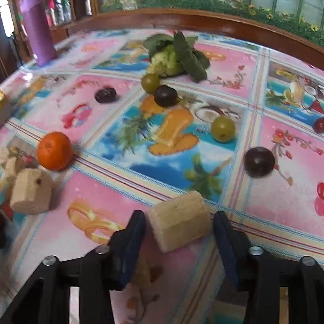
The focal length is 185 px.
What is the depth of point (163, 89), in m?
0.19
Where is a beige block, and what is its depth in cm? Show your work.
Pixel: (179, 225)
Edges: (152, 232), (209, 208)
Size in pixels = sqrt((209 - 152)^2 + (232 - 208)^2) = 62 px
Physical size ≈ 3.5 cm
Distance = focal length * physical size / size in pixels = 185 * 3.5 / 62 = 10.4 cm
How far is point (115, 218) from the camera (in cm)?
12.7
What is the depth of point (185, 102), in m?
0.20
